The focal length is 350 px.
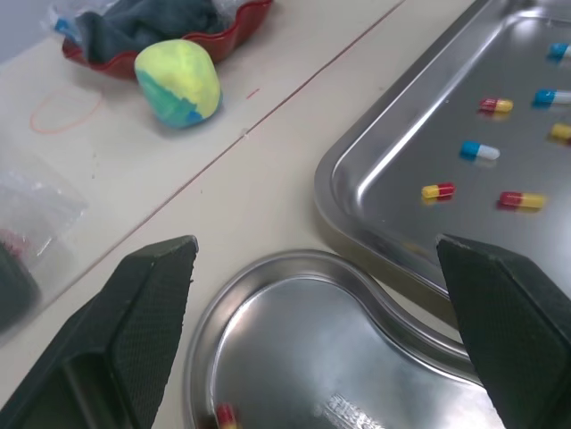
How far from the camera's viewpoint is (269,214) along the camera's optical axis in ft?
0.77

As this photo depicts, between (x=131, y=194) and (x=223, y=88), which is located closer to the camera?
(x=131, y=194)

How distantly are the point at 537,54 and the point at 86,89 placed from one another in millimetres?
437

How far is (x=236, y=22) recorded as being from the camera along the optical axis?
1.034 ft

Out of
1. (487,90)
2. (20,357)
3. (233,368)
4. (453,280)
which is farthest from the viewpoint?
(487,90)

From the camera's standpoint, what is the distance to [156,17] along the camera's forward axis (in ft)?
1.01

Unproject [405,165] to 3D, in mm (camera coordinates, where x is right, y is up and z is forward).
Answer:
(80, 34, 236)

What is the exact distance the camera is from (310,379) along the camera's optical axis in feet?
0.57

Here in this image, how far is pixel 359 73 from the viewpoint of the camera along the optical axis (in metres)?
0.30

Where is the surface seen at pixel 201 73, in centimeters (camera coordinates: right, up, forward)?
(-6.6, 11.1, 26.9)

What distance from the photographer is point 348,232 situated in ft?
0.62

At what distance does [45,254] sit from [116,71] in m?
0.18

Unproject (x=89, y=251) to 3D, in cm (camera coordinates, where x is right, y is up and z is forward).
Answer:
(-14.2, -2.5, 25.0)

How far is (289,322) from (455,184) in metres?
0.13

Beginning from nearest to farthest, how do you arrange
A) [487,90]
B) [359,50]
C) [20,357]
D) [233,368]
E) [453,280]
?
[453,280]
[233,368]
[20,357]
[487,90]
[359,50]

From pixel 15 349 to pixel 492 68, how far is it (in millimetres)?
390

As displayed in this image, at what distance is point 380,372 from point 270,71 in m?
0.28

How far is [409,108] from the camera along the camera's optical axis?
254mm

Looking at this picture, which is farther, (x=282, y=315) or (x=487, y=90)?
(x=487, y=90)

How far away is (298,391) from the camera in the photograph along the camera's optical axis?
171 mm

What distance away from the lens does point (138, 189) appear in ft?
0.91

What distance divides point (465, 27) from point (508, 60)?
0.142 ft
